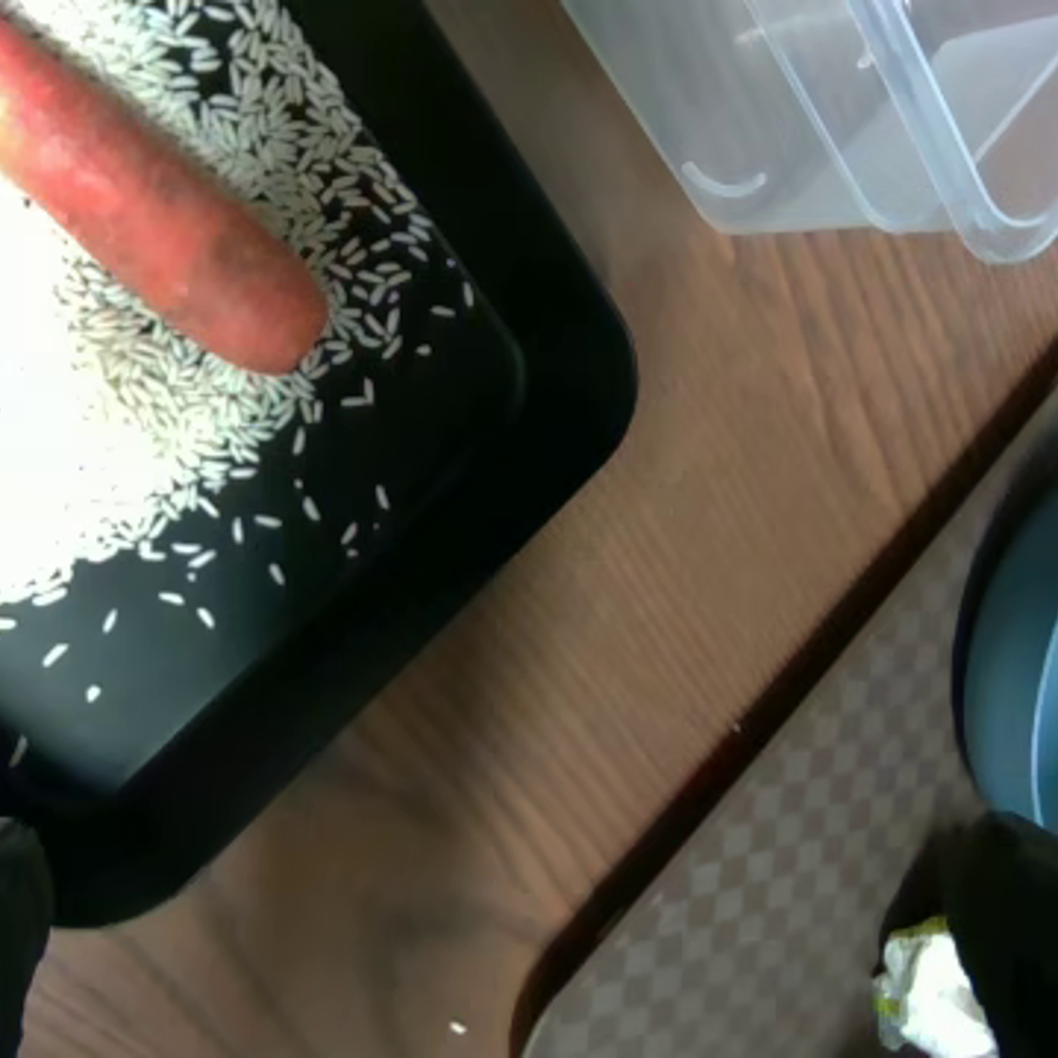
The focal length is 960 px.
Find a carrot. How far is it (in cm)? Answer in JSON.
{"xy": [151, 216], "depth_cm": 18.8}
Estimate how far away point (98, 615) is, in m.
0.223
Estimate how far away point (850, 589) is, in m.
0.347
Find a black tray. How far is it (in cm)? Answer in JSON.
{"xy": [136, 789], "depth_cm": 23.1}
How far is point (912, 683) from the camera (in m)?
0.362
